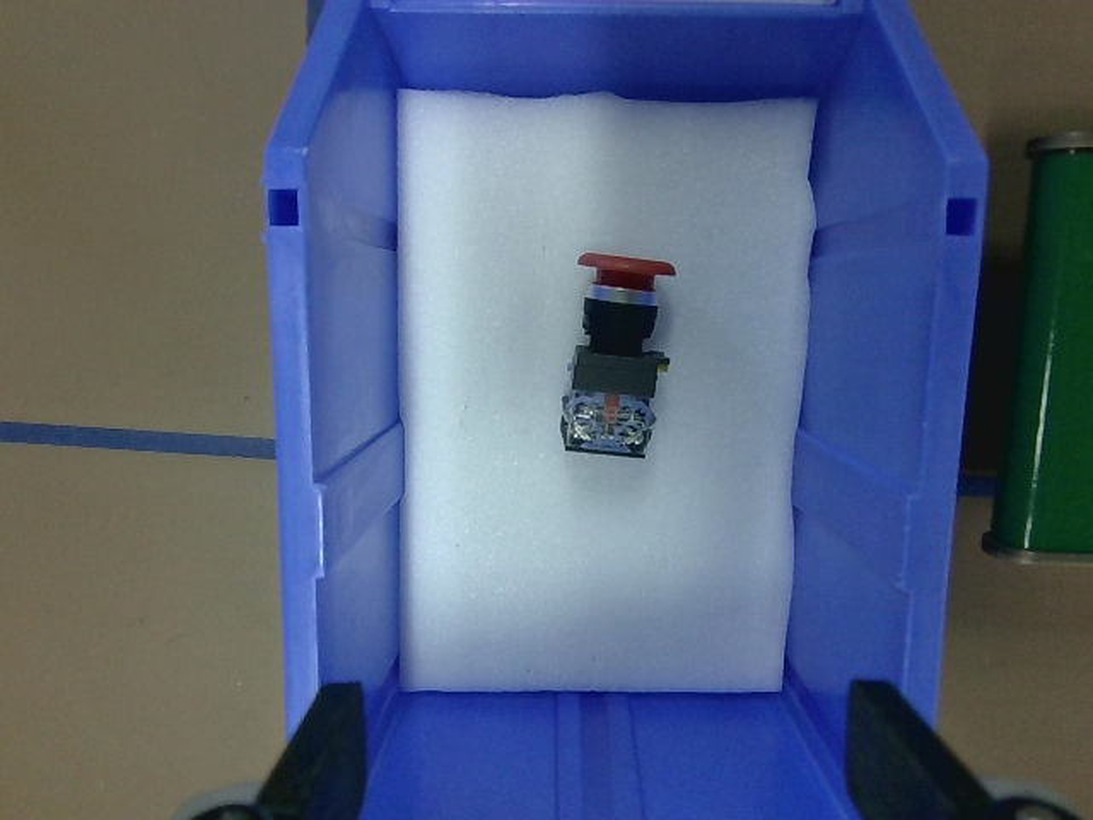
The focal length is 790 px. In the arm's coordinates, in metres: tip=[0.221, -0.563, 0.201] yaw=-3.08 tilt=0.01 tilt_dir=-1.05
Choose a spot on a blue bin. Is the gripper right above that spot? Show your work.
Blue bin: pixel (897, 161)
Going straight down, the gripper lands at: (584, 500)
Offset right in the image ≈ 0.099 m
Offset up in the image ≈ 0.124 m
Image right, in the arm's axes = (cos(yaw), sin(yaw)) = (cos(-3.08), sin(-3.08)) = (-0.998, -0.062)
Image up, in the arm's axes = (-sin(yaw), cos(yaw)) = (0.062, -0.998)
Move = offset right × image right + offset up × image up = 0.099 × (-0.998, -0.062) + 0.124 × (0.062, -0.998) = (-0.091, -0.130) m
Goal = tip + move = (0.221, -0.563) + (-0.091, -0.130) = (0.130, -0.693) m
Length of the move = √((-0.091)² + (-0.130)²) = 0.159 m
Lined up (within 0.02 m)? 0.159 ≥ 0.02, so no
